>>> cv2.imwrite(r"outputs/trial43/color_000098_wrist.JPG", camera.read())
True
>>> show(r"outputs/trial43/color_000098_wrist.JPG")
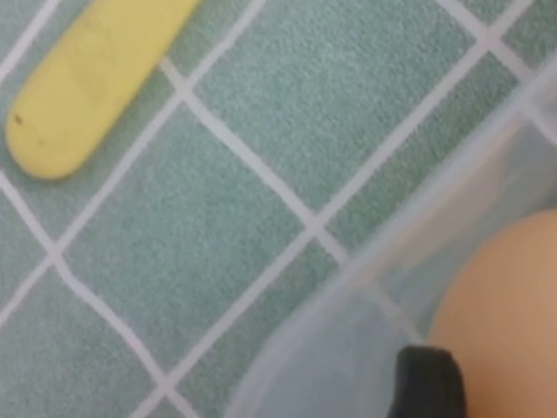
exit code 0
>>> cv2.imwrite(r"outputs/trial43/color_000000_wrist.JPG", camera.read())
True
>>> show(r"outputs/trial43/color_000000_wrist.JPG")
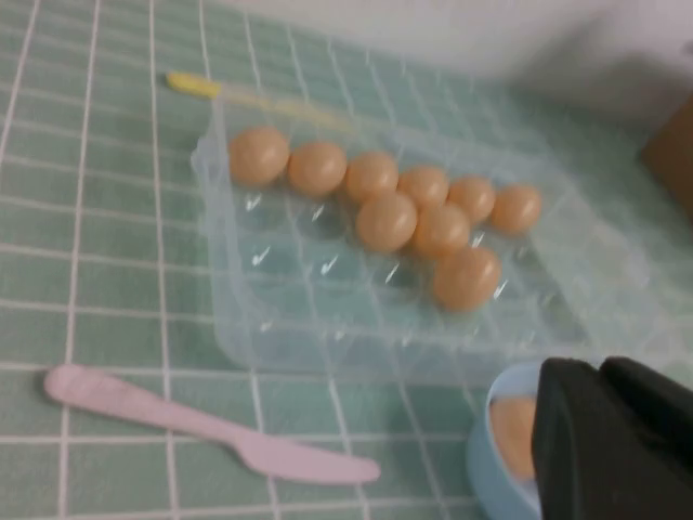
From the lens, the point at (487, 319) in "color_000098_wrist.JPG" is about 4.8 inches away.
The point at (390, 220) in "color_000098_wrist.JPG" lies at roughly 6.8 inches from the camera.
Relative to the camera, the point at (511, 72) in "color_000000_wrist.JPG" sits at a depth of 31.4 inches.
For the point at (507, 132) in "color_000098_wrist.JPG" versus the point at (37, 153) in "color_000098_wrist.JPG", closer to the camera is the point at (507, 132) in "color_000098_wrist.JPG".
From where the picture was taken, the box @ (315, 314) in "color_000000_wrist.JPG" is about 16.6 inches away.
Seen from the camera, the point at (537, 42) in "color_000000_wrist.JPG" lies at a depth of 30.4 inches.
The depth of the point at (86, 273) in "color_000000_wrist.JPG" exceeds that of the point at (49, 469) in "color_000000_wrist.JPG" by 3.2 inches.
